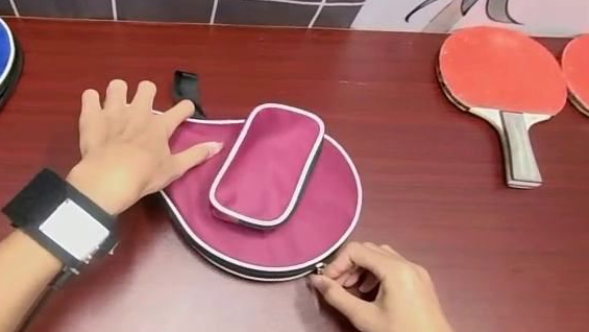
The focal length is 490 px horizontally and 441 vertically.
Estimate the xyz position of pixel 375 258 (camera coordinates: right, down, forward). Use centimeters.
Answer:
(6.7, 8.7, 42.7)

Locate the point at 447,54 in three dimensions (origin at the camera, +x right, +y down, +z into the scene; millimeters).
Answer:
(179, -147, 648)

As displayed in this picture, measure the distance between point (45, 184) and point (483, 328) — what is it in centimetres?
41.4

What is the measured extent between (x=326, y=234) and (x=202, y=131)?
169 mm

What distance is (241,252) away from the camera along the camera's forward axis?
0.446 meters

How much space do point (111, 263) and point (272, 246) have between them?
15.4cm

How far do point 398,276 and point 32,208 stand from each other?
0.289 metres

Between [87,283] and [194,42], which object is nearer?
[87,283]

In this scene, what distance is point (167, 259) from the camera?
0.451 m

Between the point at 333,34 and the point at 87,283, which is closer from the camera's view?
the point at 87,283

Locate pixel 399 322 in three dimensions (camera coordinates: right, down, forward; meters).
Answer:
(0.080, 0.134, 0.388)

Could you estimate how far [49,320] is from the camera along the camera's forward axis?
1.353ft

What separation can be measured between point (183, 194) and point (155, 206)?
3.1 cm

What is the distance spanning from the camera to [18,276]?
300mm

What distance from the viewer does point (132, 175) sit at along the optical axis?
0.370 metres

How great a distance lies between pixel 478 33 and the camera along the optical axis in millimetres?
675

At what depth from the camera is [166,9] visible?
609 millimetres

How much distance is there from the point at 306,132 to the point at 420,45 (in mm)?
276

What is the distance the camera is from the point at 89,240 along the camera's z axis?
0.331 meters

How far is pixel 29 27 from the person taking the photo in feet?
1.897
